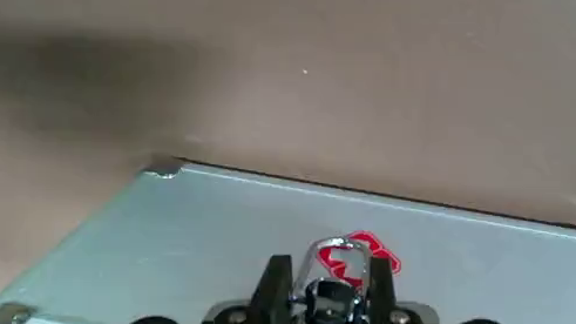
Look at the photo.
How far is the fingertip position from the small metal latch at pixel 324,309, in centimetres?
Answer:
roughly 1.5 cm
